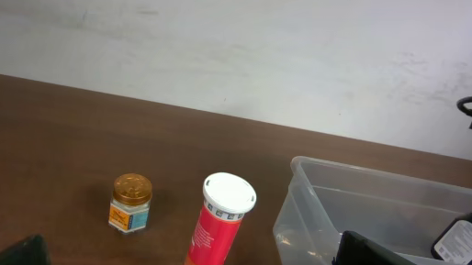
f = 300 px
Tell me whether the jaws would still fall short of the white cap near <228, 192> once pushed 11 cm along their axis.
no

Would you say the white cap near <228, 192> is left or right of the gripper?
right

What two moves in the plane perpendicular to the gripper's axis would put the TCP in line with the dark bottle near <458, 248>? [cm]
right: 30.5 cm, down: 18.6 cm

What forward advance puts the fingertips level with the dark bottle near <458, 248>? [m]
~0.183 m

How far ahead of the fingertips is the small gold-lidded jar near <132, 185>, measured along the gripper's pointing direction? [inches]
~7.1 in

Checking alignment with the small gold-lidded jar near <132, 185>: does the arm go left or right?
left

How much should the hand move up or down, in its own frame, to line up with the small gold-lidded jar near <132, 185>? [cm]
down: 9.8 cm

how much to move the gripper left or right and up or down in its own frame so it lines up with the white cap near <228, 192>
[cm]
right: 2.1 cm, down: 3.4 cm

